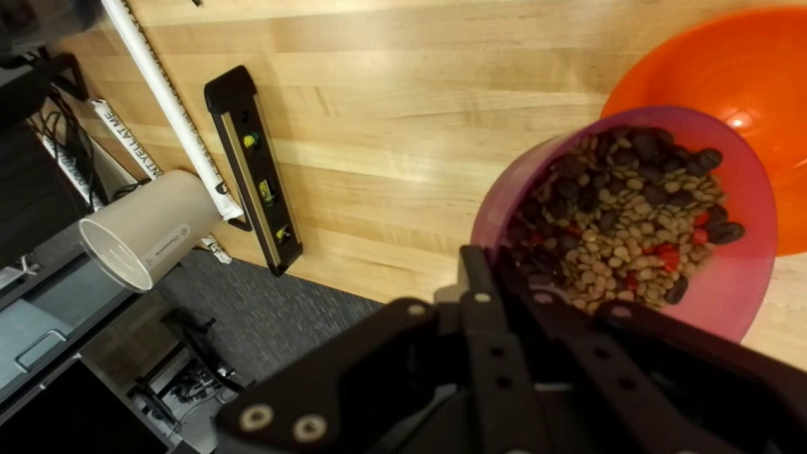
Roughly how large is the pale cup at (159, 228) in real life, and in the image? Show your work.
True size ≈ 14.2 cm
Edges: (99, 263), (212, 199)
Size in the image = √((212 - 99)² + (263 - 199)²) = 130 px
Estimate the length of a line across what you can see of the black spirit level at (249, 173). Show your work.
True size ≈ 4.3 cm
Edges: (235, 179), (276, 164)
Size in the image = √((276 - 235)² + (179 - 164)²) = 44 px
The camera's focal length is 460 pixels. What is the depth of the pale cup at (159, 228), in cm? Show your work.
Depth = focal length · true size / size in the image = 460 · 14.2 / 130 = 50.2 cm
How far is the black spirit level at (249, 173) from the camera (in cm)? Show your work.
Depth = focal length · true size / size in the image = 460 · 4.3 / 44 = 45.0 cm
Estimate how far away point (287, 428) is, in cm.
8.1
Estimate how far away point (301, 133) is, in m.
0.41
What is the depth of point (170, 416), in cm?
454.2
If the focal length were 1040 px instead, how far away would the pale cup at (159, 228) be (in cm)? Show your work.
Depth = focal length · true size / size in the image = 1040 · 14.2 / 130 = 113.6 cm
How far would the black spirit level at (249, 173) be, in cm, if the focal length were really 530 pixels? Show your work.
Depth = focal length · true size / size in the image = 530 · 4.3 / 44 = 51.8 cm
